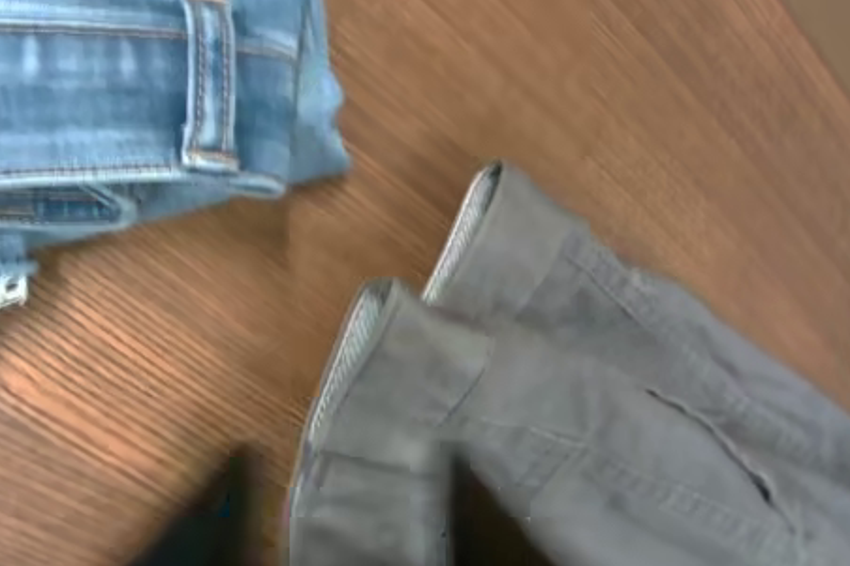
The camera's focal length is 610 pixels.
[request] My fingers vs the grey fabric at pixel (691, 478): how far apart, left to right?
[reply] 168 mm right, approximately.
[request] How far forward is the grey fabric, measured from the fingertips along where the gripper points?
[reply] Roughly 149 mm ahead of the tips.
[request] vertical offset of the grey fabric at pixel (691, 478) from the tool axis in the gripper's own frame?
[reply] Shift 157 mm down.
